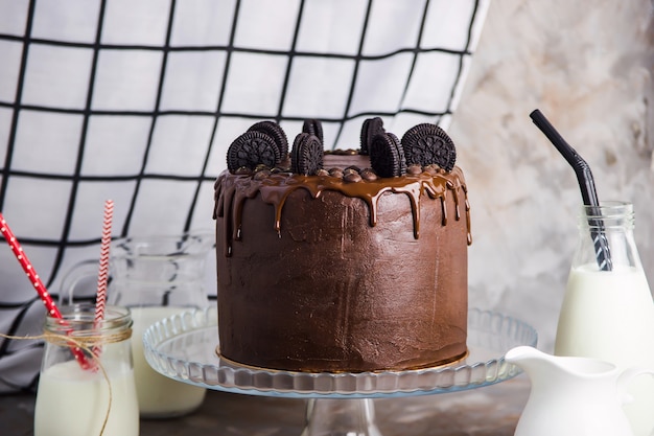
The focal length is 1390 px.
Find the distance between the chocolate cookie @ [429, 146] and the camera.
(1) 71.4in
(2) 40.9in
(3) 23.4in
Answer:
2
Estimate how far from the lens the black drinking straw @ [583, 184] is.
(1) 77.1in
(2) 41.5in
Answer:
2
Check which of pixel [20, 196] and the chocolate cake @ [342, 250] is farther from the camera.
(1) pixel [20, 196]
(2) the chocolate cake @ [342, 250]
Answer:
1
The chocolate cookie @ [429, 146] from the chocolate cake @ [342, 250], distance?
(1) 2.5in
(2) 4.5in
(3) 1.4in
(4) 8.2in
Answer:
2
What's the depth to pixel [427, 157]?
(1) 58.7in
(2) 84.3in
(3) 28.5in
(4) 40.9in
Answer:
4
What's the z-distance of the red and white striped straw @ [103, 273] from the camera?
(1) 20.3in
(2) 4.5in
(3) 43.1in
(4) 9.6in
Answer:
3
